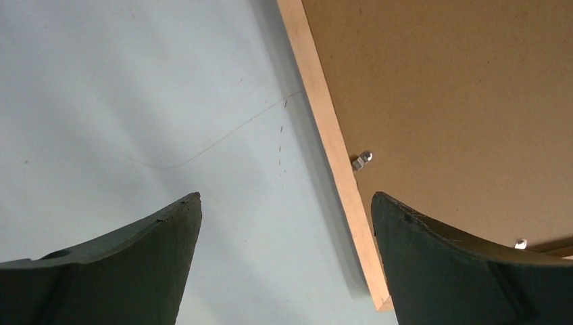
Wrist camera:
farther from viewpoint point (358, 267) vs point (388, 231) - Point (358, 267)
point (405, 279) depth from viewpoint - 106 millimetres
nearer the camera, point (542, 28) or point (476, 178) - Point (542, 28)
